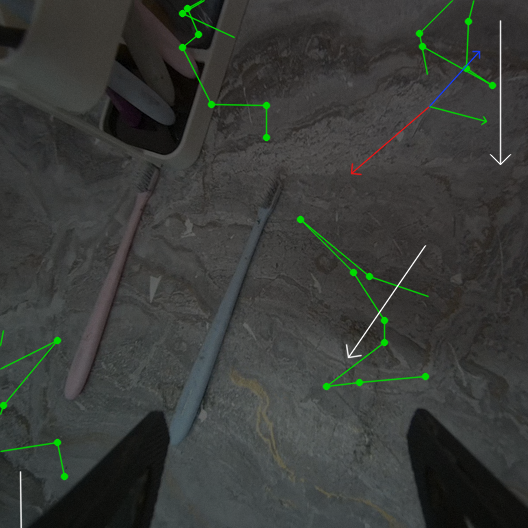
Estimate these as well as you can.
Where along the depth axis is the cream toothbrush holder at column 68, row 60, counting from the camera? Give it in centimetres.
Around 13.0 cm
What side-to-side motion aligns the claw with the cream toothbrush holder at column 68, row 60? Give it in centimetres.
Left by 9.9 cm
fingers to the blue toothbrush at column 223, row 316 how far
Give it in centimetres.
Around 11.8 cm
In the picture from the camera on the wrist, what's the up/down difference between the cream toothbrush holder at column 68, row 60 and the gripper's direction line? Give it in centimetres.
Up by 10.4 cm
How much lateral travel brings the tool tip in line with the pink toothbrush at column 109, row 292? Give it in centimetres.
Left by 14.4 cm
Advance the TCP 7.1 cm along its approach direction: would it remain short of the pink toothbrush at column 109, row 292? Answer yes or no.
Yes
